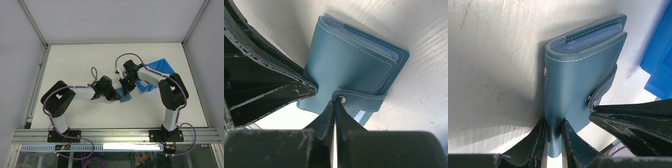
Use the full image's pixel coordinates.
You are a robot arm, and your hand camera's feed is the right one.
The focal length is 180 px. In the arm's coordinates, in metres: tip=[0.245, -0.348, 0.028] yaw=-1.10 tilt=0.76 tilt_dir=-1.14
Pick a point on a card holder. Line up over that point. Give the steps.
Card holder: at (573, 82)
Where the gripper would land: (548, 116)
Gap right in the image ≈ 0.009 m
Gap up in the image ≈ 0.047 m
Image right, in the arm's axes = (cos(yaw), sin(yaw)) = (cos(-1.10), sin(-1.10)) = (0.454, -0.891)
Image up, in the arm's axes = (-sin(yaw), cos(yaw)) = (0.891, 0.454)
Move = gap right × image right + gap up × image up = 0.009 × (0.454, -0.891) + 0.047 × (0.891, 0.454) = (0.046, 0.013) m
Target = tip + move = (0.245, -0.348) + (0.046, 0.013) = (0.291, -0.335) m
Length of the move = √(0.046² + 0.013²) = 0.048 m
Lined up to begin with (within 0.02 m)? 0.048 ≥ 0.02, so no
